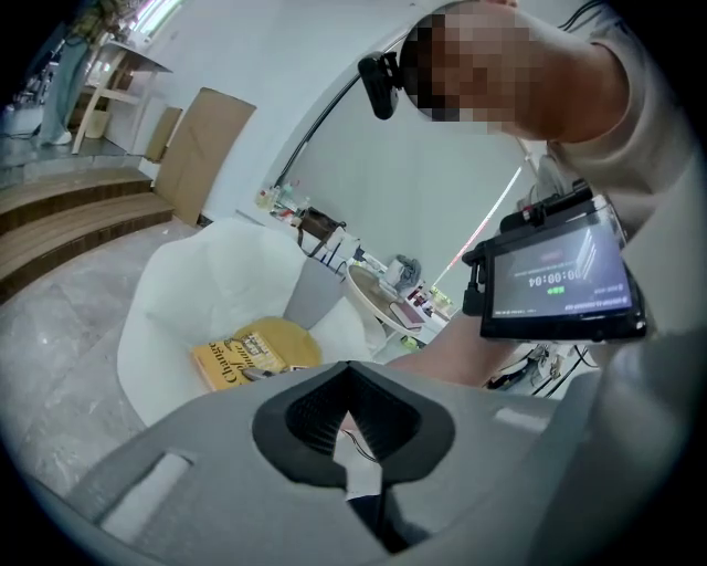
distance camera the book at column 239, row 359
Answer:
Roughly 37.3 centimetres.
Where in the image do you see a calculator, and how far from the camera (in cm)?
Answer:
Calculator not found.
